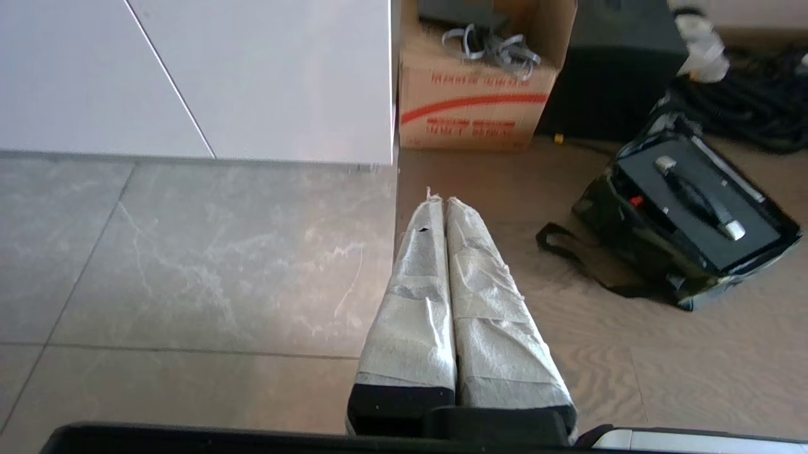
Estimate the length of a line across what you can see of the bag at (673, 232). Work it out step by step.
Real size: about 32.1 cm
Edge pixels: (617, 292), (735, 168)
Size in the image = sqrt((735 - 617)^2 + (292 - 168)^2) = 171 px
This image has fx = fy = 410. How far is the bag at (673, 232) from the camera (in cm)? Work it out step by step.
Depth = focal length * real size / size in the image = 410 * 32.1 / 171 = 77.0 cm
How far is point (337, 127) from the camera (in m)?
0.718
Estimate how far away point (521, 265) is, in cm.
82.0
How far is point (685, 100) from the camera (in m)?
1.014
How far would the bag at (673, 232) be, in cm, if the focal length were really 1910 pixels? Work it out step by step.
Depth = focal length * real size / size in the image = 1910 * 32.1 / 171 = 358.5 cm
